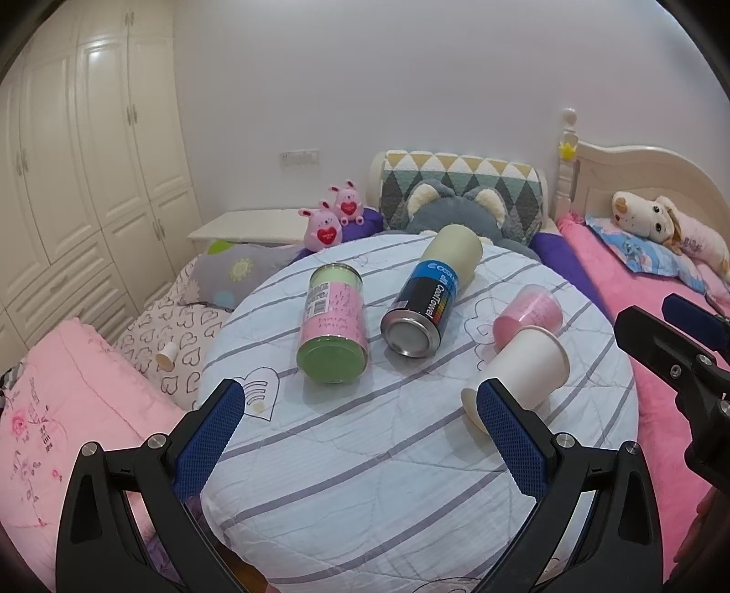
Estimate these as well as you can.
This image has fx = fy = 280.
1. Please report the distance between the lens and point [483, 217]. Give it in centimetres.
Approximately 88.1 cm.
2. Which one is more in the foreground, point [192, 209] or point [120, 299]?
Point [120, 299].
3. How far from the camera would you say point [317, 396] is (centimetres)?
Approximately 26.0 cm.
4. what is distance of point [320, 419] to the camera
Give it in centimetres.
Approximately 23.9 cm.
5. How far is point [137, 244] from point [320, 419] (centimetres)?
Approximately 182.2 cm.
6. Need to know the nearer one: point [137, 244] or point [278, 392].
Point [278, 392].
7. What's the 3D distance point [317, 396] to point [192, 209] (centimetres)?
Approximately 202.5 cm.
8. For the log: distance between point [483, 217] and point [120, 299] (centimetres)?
Approximately 197.4 cm.
